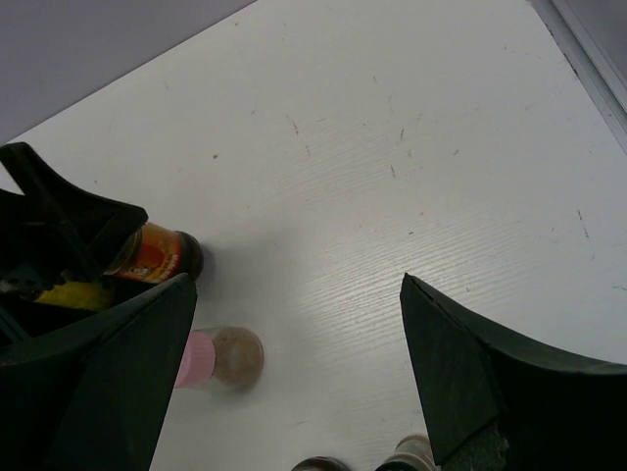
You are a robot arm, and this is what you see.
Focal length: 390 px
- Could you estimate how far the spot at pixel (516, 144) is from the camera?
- It's about 35.9 cm away.
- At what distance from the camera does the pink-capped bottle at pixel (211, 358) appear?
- 32.5 cm or so.
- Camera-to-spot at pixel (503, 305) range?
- The depth is 32.8 cm.
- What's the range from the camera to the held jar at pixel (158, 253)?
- Maybe 37.5 cm.
